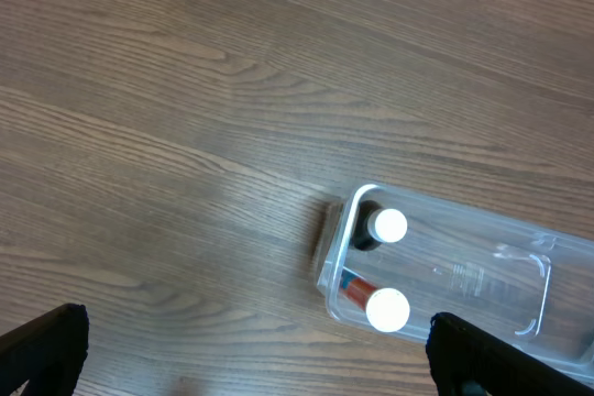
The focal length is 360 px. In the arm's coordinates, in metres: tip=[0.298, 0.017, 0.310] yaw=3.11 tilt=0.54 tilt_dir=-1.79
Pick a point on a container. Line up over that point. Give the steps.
Container: pixel (479, 265)
Spot straight below the gripper: (225, 248)
Gap right in the image: about 0.314 m
Gap up in the image: about -0.019 m
Image right, in the arm's axes = (cos(yaw), sin(yaw)) = (cos(3.11), sin(3.11)) = (-1.000, 0.032)
Image up, in the arm's axes = (-sin(yaw), cos(yaw)) = (-0.032, -1.000)
Move = gap right * image right + gap up * image up = 0.314 * (-1.000, 0.032) + (-0.019) * (-0.032, -1.000) = (-0.313, 0.029) m
Goal = tip + move = (0.298, 0.017) + (-0.313, 0.029) = (-0.015, 0.046) m
Distance to move = sqrt((-0.313)^2 + 0.029^2) = 0.314 m
Lined up already (within 0.02 m)? 0.314 >= 0.02, so no
